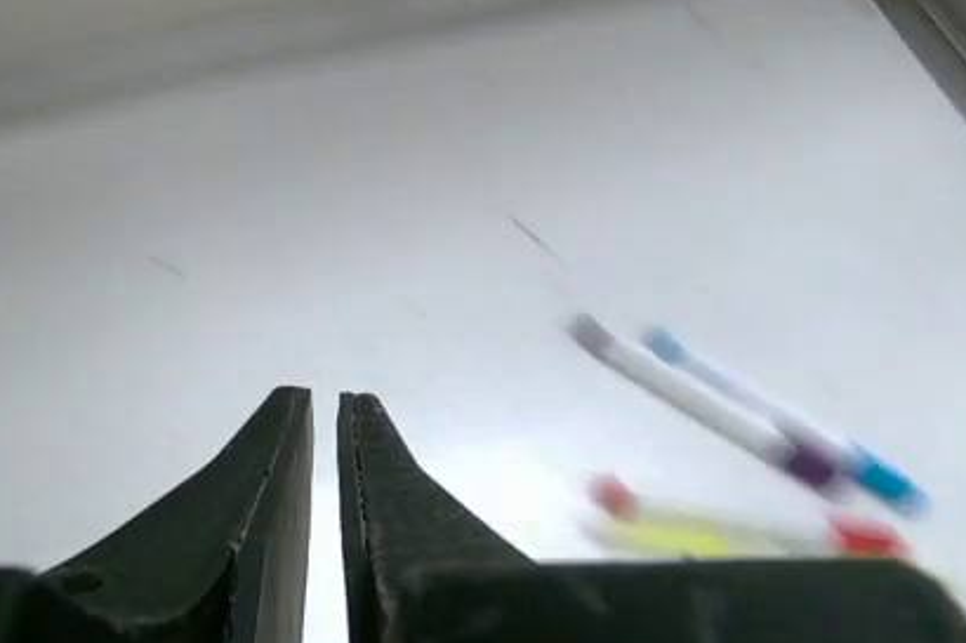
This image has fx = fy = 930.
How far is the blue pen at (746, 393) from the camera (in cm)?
38.3
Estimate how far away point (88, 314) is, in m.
0.382
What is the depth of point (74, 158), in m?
0.416
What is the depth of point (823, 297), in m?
0.426
